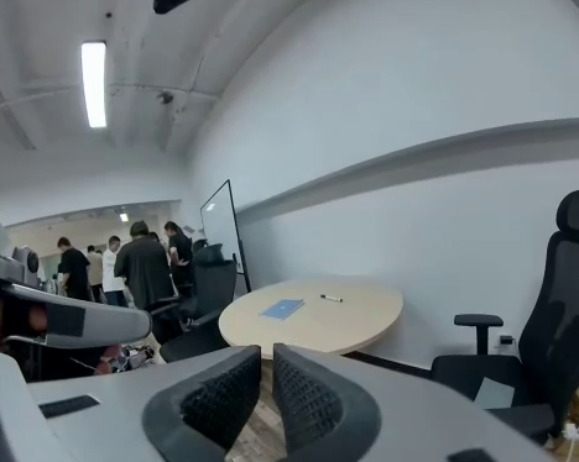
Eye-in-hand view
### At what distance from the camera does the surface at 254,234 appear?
93.7 in

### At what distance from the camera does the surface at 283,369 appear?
3.2 in

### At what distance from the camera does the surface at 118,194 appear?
101.0 in

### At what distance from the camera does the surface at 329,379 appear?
2.4 in

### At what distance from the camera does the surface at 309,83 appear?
53.0 in

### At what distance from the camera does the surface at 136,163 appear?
113.2 in

